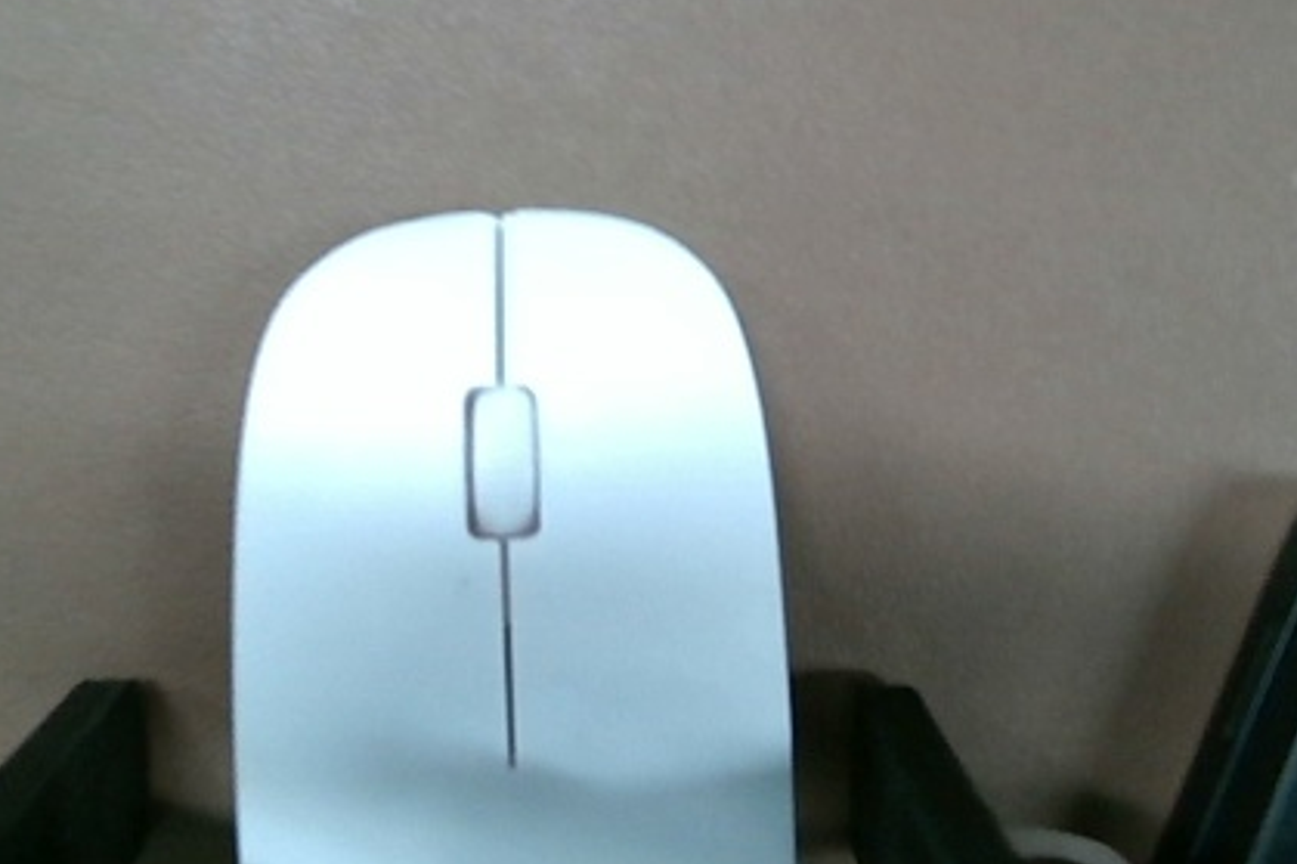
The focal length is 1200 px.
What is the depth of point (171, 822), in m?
0.145
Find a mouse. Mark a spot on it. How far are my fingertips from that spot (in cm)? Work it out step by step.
Where the fingertips would meet: pixel (500, 714), depth ≈ 16.4 cm
Mouse: pixel (509, 611), depth ≈ 13.0 cm
Ahead = object depth − fingertip depth = 13.0 − 16.4 = -3.4 cm
Right of the fingertips ≈ 0.3 cm
Down from the fingertips ≈ -2.4 cm
Straight-line distance = √(ahead² + right² + down²) = √((-3.4)² + 0.3² + (-2.4)²) = 4.2 cm
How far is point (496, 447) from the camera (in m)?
0.131
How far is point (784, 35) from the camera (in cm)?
14.5
